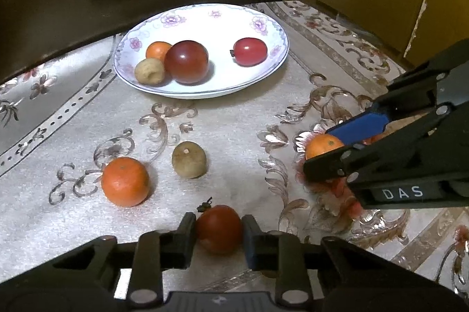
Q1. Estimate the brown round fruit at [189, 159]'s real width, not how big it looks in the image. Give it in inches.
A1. I'd estimate 1.0 inches.

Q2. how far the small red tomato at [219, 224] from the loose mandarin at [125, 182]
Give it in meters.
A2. Somewhere around 0.068 meters.

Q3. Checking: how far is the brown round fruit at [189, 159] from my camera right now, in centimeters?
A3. The camera is 17.4 centimeters from the brown round fruit at [189, 159].

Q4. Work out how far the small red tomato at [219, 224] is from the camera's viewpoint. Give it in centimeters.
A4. 13.6 centimeters from the camera.

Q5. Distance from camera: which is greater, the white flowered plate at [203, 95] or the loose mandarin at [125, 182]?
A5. the white flowered plate

